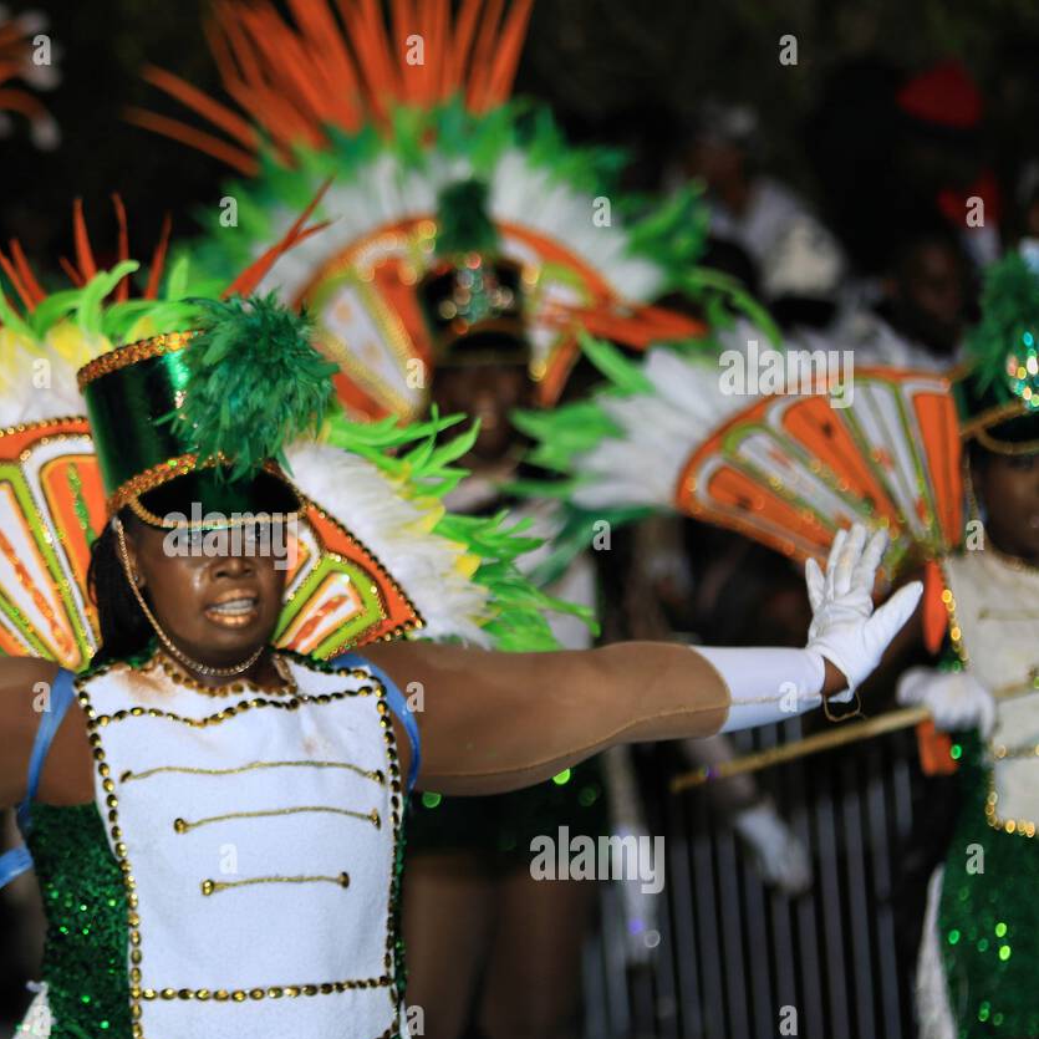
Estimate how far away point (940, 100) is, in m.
8.97
